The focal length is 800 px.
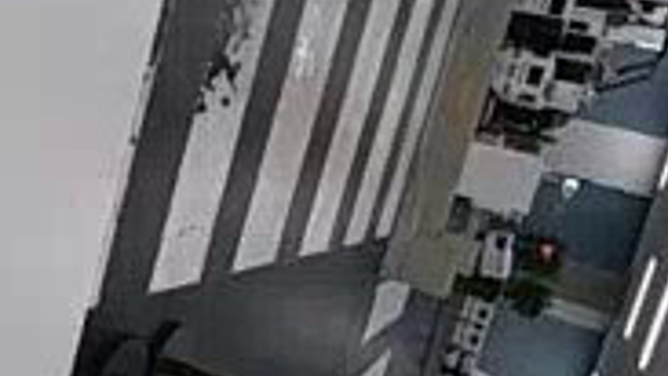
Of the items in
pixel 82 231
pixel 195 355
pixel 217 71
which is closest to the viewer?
pixel 82 231

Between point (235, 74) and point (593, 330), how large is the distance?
1262.1 cm

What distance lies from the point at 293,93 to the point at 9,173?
112.75 inches

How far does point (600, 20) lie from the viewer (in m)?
9.612

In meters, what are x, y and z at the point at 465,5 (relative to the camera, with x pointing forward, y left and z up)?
(6.651, -1.004, 1.454)

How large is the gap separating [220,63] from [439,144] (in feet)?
15.124

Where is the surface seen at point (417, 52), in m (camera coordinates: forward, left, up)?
(5.507, -0.528, 0.900)

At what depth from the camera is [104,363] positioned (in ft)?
7.838

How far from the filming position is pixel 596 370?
13964mm

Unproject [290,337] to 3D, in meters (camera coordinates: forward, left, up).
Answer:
(4.552, 0.263, -0.857)

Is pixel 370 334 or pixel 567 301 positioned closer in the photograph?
pixel 370 334

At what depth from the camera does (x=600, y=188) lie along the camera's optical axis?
14.368m

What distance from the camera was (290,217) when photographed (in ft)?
12.610

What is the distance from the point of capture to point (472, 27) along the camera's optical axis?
6919 millimetres

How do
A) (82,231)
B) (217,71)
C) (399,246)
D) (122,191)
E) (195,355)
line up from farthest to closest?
1. (399,246)
2. (195,355)
3. (217,71)
4. (122,191)
5. (82,231)

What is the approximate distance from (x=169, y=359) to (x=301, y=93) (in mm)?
1299

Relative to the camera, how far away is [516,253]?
14460mm

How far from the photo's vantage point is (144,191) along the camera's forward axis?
2341 millimetres

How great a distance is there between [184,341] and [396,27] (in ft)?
8.013

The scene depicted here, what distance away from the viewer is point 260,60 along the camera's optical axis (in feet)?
9.607

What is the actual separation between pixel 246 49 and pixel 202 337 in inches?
47.18

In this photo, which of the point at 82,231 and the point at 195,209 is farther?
the point at 195,209

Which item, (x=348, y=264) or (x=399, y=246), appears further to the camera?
(x=399, y=246)
